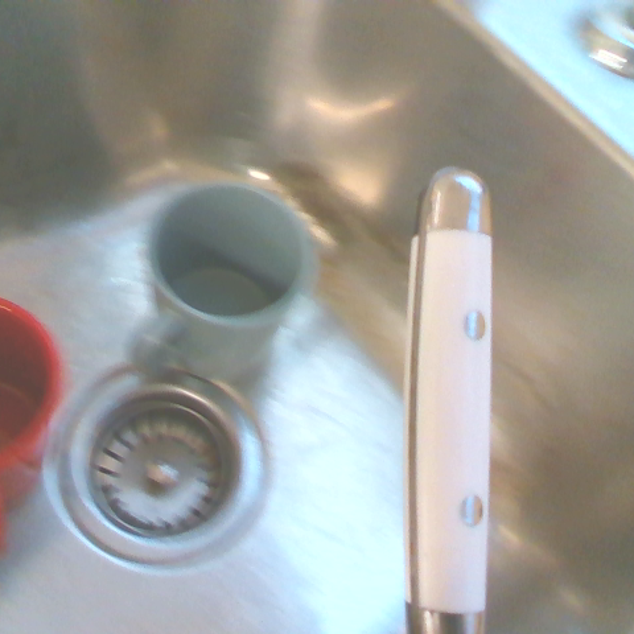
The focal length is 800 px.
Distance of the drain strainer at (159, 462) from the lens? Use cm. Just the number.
46.3
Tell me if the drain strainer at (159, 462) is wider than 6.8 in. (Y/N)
N
